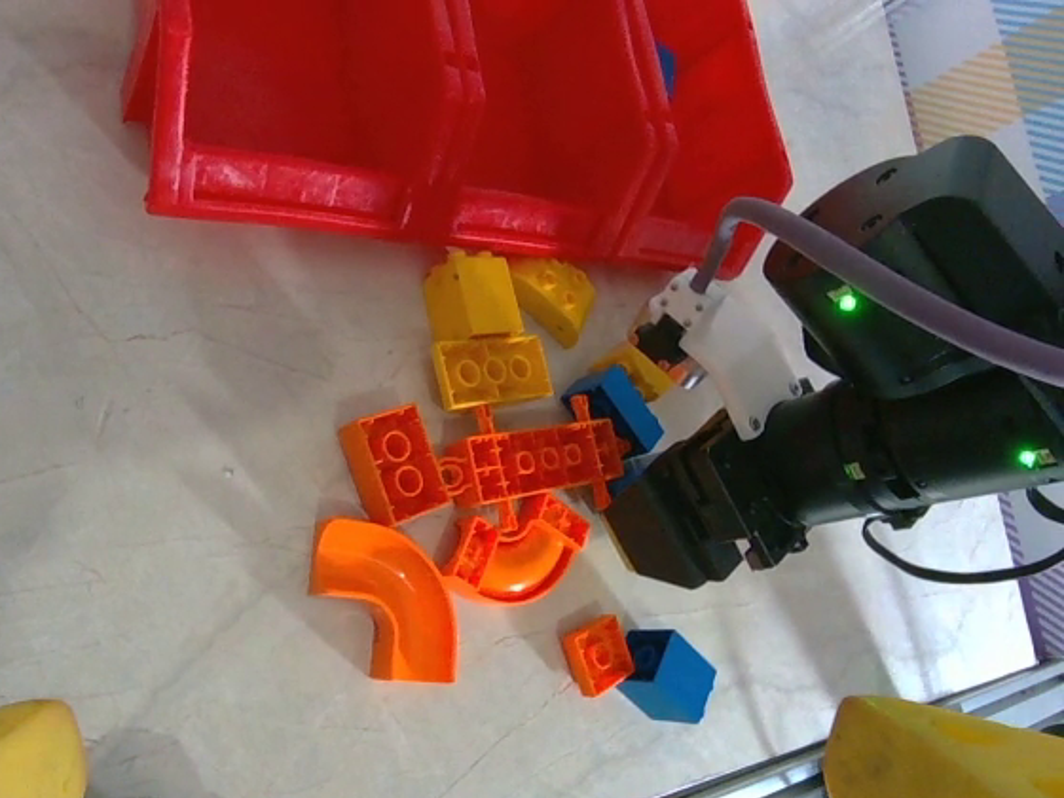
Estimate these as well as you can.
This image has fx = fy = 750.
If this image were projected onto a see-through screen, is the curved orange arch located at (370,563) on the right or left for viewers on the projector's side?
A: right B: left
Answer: B
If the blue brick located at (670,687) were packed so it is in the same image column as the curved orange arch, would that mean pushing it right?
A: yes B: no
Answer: B
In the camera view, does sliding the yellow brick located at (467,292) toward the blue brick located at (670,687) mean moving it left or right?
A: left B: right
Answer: B
